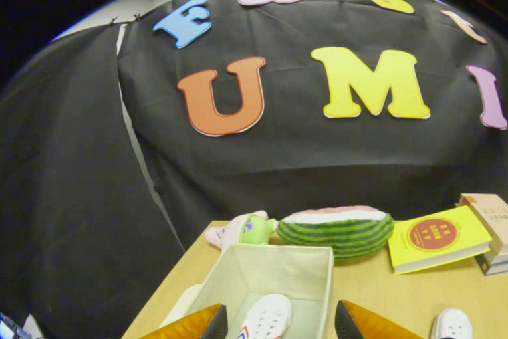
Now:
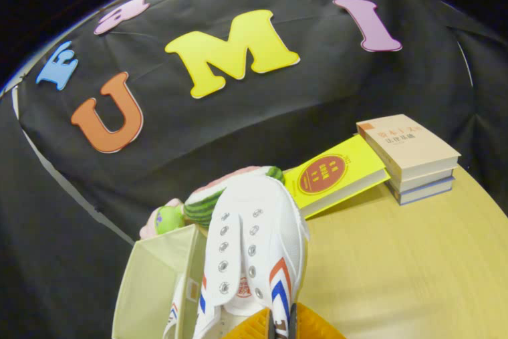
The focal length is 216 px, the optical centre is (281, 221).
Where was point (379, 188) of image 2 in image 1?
[473, 257]
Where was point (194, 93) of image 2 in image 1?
[326, 111]
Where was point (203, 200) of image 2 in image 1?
[318, 224]
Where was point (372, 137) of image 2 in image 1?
[478, 211]
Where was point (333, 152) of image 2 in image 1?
[443, 215]
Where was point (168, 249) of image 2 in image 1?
[268, 264]
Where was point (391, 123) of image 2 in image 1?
[489, 201]
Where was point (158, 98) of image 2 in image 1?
[286, 100]
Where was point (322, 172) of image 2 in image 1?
[434, 233]
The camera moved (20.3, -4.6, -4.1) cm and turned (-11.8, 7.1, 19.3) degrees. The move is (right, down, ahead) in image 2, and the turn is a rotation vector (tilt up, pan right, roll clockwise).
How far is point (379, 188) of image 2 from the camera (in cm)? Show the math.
Match in image 1: (473, 257)
Lens distortion: too large to triangulate
Depth by eye ≈ 52.8 cm
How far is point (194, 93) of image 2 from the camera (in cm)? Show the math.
Match in image 1: (326, 111)
Lens distortion: too large to triangulate
Depth by eye ≈ 52.3 cm
